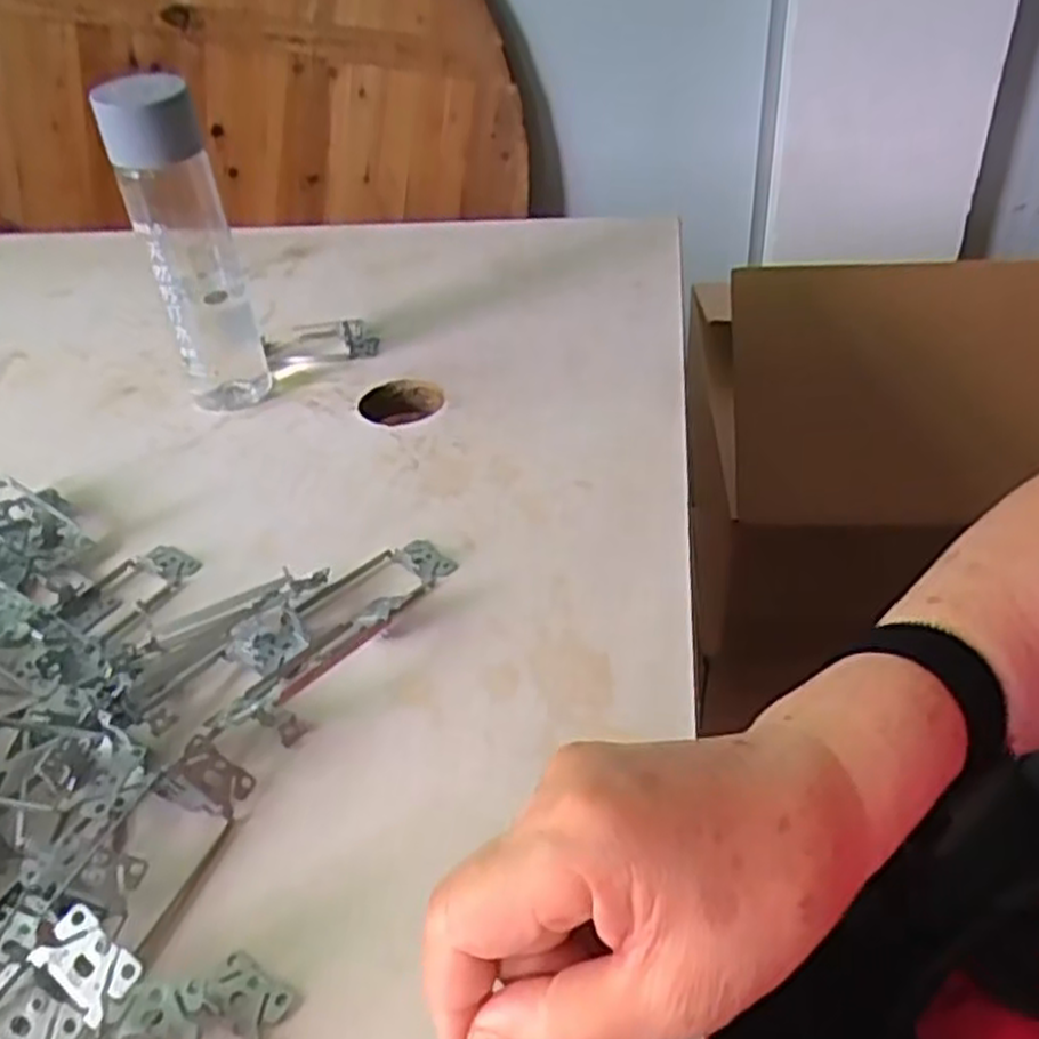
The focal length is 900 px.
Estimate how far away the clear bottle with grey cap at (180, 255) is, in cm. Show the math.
Edge pixels: (132, 74), (243, 408)
Actual span ≈ 23.0 cm
Span in pixels = sqrt((243 - 132)^2 + (408 - 74)^2) = 352 px
Depth = focal length * actual span / span in pixels = 900 * 23.0 / 352 = 58.8 cm
